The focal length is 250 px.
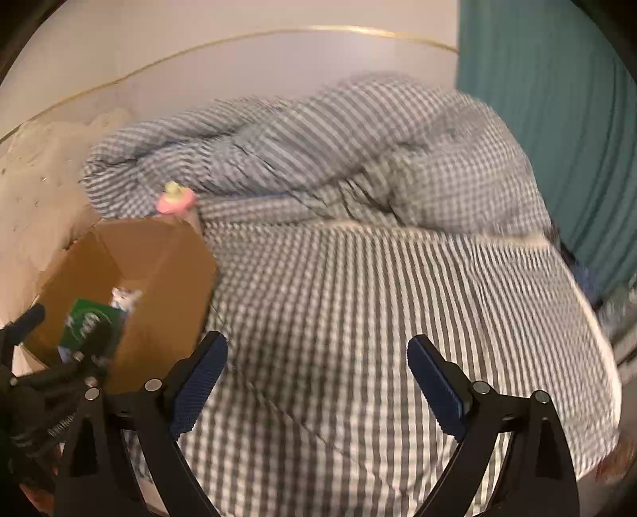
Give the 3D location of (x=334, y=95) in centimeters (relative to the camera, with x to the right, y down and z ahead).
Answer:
(2.8, -32.2, 37.9)

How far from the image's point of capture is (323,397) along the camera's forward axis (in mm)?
280

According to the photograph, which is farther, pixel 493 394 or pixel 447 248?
pixel 447 248

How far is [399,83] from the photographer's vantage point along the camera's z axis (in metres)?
0.376

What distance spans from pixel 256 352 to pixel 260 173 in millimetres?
341

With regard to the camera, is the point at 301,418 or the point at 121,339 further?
the point at 301,418

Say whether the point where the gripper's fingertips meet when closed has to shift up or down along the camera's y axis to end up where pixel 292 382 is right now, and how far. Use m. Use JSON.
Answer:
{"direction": "down", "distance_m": 0.115}

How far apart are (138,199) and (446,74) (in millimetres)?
1454

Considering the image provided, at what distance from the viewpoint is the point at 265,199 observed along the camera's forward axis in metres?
0.520

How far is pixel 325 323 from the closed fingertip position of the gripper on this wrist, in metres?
0.238

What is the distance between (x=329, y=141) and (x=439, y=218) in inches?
10.83

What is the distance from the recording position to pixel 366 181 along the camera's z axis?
49.7cm

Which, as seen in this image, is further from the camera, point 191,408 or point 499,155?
point 499,155

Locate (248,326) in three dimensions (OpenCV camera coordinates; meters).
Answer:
(-0.107, 0.091, 0.355)

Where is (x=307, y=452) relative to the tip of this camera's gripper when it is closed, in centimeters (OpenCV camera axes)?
(-1.4, 17.5, 9.2)

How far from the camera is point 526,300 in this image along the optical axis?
0.367 m

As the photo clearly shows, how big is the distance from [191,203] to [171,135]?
224mm

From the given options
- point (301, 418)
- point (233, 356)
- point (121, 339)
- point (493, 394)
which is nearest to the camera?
point (493, 394)

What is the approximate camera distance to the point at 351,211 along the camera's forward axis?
538mm

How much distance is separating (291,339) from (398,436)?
0.200 meters

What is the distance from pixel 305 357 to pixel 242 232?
325 millimetres

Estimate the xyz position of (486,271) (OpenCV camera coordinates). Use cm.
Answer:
(35.4, 0.9, 43.1)

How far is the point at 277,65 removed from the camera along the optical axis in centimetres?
91.7

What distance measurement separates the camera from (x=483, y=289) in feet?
1.289

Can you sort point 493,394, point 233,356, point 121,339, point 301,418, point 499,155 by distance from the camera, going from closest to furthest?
point 493,394, point 121,339, point 301,418, point 233,356, point 499,155

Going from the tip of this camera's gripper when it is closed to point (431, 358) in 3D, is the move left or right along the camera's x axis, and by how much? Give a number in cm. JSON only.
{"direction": "right", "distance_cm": 4.4}

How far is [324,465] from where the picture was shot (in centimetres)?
20.7
